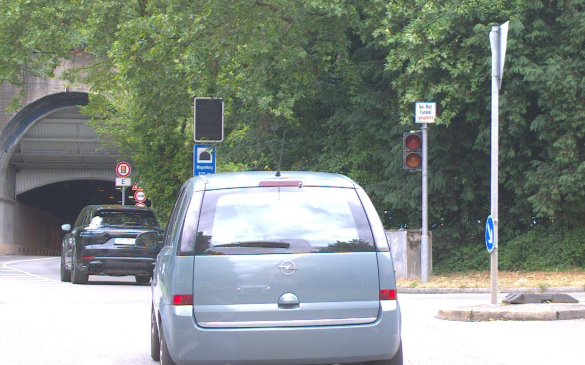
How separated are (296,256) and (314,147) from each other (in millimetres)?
25320

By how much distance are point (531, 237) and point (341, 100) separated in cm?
563

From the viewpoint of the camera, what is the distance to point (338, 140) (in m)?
34.3

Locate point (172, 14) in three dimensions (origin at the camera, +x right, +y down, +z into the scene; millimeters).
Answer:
(-3174, -4433, 38746)

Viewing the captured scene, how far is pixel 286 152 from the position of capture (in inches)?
1373

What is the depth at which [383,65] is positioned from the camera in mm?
31127

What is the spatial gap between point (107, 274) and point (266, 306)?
20523 millimetres

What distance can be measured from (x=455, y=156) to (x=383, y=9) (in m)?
3.42

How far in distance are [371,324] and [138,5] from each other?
111ft

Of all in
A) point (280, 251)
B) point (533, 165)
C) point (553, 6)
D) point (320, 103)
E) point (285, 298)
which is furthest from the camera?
point (320, 103)

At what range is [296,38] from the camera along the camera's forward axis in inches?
1266

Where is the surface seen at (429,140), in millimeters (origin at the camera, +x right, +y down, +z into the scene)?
(2769, -850, 29451)

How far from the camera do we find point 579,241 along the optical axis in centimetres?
2977

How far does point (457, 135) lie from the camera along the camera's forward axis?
3007 centimetres

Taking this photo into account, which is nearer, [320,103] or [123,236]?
[123,236]

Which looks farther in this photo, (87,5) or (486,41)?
(87,5)

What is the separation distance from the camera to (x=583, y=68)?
27.1 m

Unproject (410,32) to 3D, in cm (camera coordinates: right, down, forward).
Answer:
(248, -314, 3067)

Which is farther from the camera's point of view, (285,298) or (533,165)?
(533,165)

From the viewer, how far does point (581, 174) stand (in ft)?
92.1

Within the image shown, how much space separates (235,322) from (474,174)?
73.0ft

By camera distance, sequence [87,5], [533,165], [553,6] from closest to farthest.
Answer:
[553,6] < [533,165] < [87,5]

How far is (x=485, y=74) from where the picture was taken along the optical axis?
28.7 m
